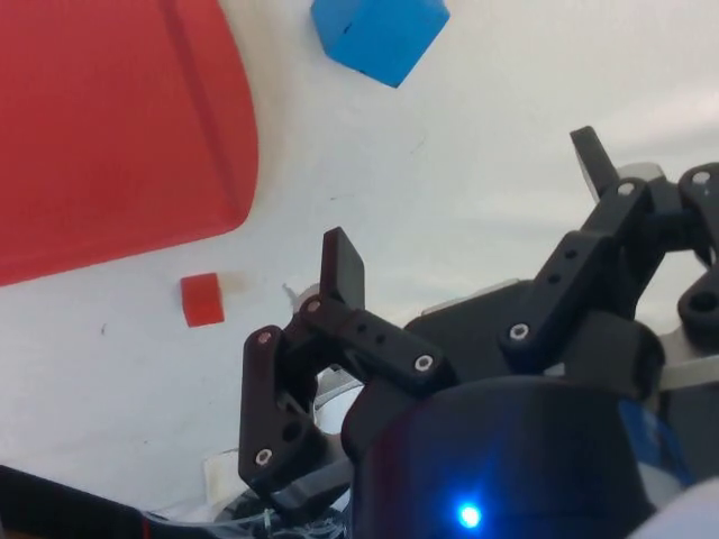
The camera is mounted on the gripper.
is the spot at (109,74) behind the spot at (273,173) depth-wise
no
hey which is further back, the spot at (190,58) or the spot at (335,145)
the spot at (335,145)
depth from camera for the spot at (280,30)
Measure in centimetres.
39.8 cm
